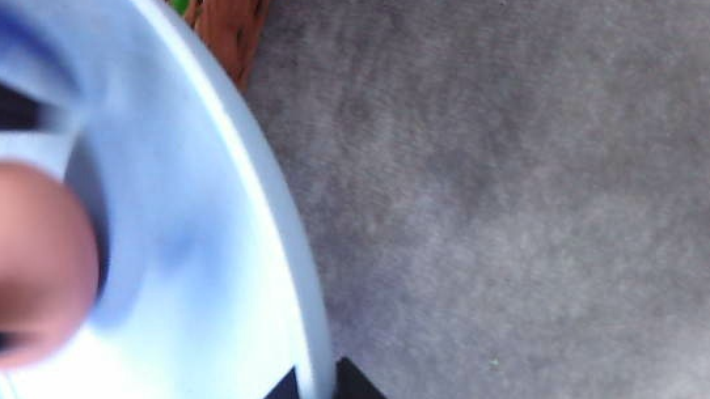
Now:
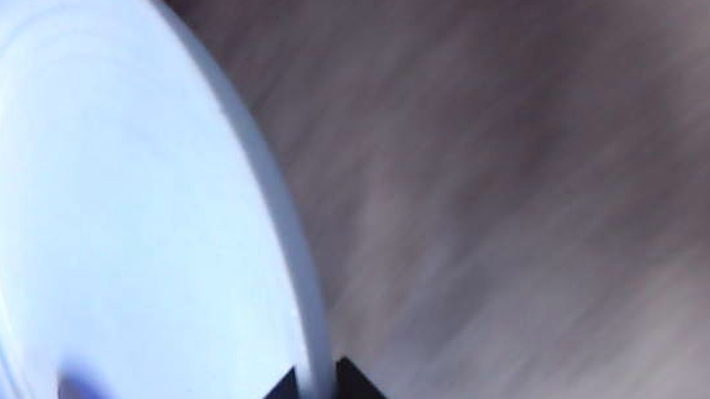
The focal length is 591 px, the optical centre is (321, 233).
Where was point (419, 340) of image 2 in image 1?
[568, 185]
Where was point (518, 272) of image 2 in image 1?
[702, 119]
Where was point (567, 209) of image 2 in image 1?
out of view
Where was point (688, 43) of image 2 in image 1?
out of view
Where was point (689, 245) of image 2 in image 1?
out of view
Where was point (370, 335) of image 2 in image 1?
[508, 180]
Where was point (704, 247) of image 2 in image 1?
out of view
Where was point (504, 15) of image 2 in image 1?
out of view
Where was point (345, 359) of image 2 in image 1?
on the gripper
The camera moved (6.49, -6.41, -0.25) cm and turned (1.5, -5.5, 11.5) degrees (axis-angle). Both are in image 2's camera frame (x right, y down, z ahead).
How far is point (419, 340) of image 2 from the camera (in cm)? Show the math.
Same point in image 1: (568, 185)
Lens distortion: small
Corrected for the turn = (568, 185) rotated by (-1.5, 5.5, -11.5) degrees = (623, 142)
Parallax in x = 623 - 419 = 204 px
Pixels from centre = 623 - 321 = 302 px
Depth = (focal length * move right - pixels from centre * move ahead) / parallax = (591 * 6.49 - 302 * (-0.25)) / 204 = (3835.59 - (-75.5)) / 204 = 3911.09 / 204 = 19.2 cm
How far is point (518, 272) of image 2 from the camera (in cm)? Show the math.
Same point in image 1: (702, 119)
Lens distortion: small
Corrected for the turn = (702, 119) rotated by (-1.5, 5.5, -11.5) degrees = (753, 44)
Parallax in x = 753 - 518 = 235 px
Pixels from centre = 753 - 321 = 432 px
Depth = (focal length * move right - pixels from centre * move ahead) / parallax = (591 * 6.49 - 432 * (-0.25)) / 235 = (3835.59 - (-108)) / 235 = 3943.59 / 235 = 16.8 cm
